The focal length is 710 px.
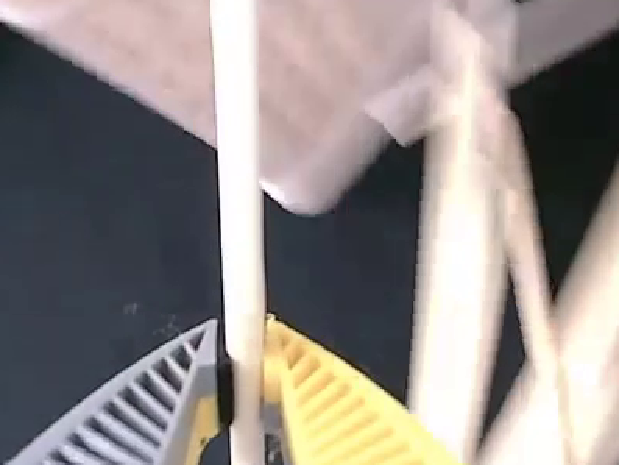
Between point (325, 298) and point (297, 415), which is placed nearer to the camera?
point (297, 415)

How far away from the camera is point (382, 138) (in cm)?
29.8

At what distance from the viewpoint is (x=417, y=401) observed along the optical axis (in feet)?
0.876

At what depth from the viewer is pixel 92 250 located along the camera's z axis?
0.344 meters

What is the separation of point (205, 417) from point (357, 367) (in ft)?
0.565

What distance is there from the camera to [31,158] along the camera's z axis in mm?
375

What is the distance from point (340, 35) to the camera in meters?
0.246

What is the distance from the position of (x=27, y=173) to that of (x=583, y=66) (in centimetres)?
27.5

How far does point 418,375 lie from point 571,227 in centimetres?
7.7

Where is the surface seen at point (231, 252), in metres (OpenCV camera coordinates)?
(-0.013, 0.003, 0.113)

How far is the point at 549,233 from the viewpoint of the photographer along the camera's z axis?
26.4cm

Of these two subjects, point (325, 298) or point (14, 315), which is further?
point (14, 315)

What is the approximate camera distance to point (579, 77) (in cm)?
27.3

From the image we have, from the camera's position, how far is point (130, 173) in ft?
1.136

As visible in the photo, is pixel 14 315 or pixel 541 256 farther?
pixel 14 315

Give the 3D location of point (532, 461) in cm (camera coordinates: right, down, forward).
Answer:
(7.6, 7.8, 24.7)

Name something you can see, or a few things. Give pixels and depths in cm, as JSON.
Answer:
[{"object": "held chopstick", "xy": [234, 99], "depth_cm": 10.3}, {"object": "basket", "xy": [300, 38], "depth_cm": 23.4}]

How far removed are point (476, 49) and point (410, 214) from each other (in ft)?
0.238
